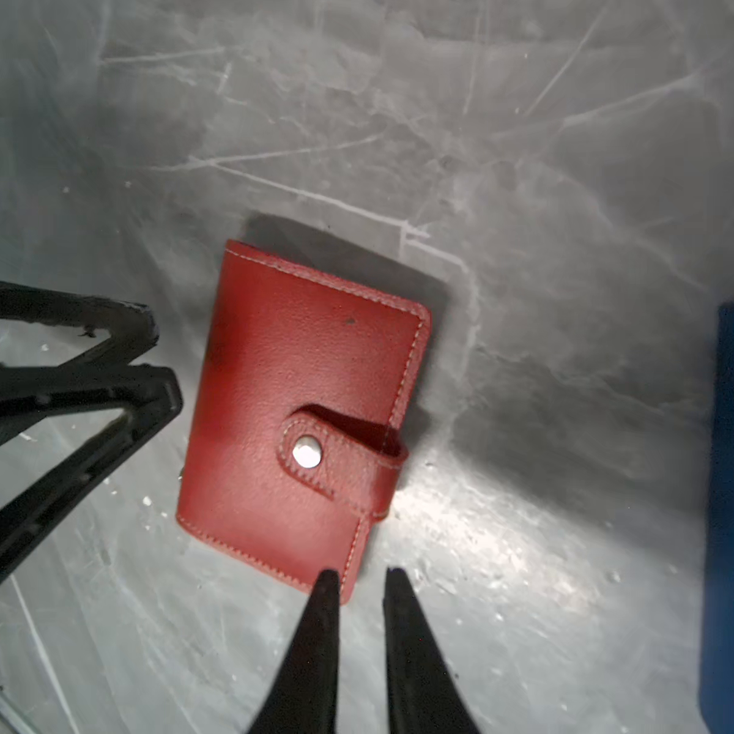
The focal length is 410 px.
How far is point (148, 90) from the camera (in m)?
0.163
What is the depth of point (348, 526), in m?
0.134
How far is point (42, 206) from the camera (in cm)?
19.6
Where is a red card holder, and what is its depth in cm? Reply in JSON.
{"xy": [317, 345], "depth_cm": 12.9}
